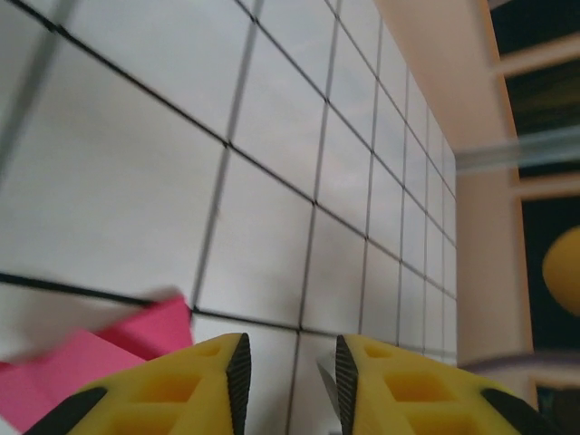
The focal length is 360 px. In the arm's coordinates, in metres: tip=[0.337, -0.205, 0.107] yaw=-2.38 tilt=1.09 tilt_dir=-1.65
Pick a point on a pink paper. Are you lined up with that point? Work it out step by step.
Pink paper: pixel (158, 331)
Going straight down, the gripper lands at: (101, 323)
Offset right in the image ≈ 0.026 m
Offset up in the image ≈ -0.005 m
Image right, in the arm's axes = (cos(yaw), sin(yaw)) = (cos(-2.38), sin(-2.38)) = (-0.724, -0.690)
Image up, in the arm's axes = (-sin(yaw), cos(yaw)) = (0.690, -0.724)
Move = offset right · image right + offset up · image up = 0.026 · (-0.724, -0.690) + (-0.005) · (0.690, -0.724) = (-0.022, -0.014) m
Goal = tip + move = (0.337, -0.205) + (-0.022, -0.014) = (0.315, -0.219) m
Distance to move = √((-0.022)² + (-0.014)²) = 0.026 m
Lined up (within 0.02 m)? 0.026 ≥ 0.02, so no
